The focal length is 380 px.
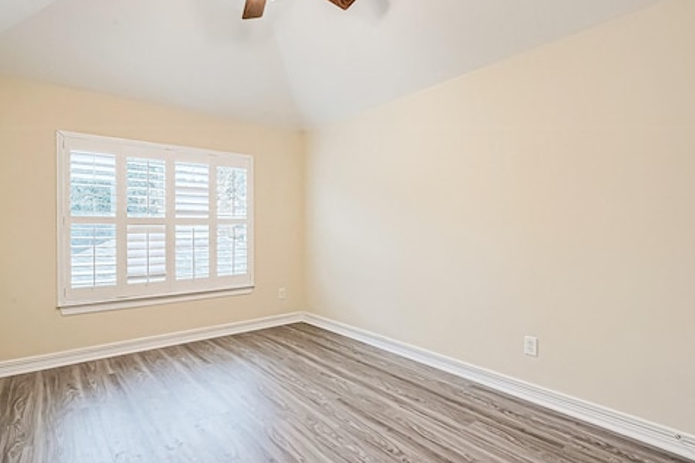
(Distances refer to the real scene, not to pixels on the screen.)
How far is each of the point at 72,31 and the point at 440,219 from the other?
10.7 feet

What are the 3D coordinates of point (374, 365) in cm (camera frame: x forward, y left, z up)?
(333, -23, -116)

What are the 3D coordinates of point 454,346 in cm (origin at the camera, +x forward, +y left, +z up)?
(318, -87, -95)

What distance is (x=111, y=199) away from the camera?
3.44m

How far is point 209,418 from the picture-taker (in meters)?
2.39

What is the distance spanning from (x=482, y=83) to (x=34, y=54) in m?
3.49

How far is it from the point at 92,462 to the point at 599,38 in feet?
12.2

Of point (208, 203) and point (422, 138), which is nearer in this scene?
point (422, 138)

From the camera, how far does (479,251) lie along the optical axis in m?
3.03

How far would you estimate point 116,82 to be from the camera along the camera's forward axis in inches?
132

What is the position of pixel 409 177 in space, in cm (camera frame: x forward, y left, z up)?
(356, -57, 50)

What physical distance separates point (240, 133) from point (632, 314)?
3.87m

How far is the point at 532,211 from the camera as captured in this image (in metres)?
2.73

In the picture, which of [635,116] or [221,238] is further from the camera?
[221,238]

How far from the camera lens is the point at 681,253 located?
2.14m

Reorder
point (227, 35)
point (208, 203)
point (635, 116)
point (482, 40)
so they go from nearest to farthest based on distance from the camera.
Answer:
point (635, 116) < point (482, 40) < point (227, 35) < point (208, 203)

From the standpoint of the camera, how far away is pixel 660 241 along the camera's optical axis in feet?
7.21

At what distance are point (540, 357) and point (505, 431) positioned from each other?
0.63 m

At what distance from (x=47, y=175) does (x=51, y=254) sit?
0.67 meters

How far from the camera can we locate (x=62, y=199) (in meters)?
3.19

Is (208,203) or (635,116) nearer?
(635,116)

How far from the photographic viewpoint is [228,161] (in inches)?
166

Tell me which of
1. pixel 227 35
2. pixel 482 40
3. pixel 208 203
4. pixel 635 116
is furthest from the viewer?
pixel 208 203
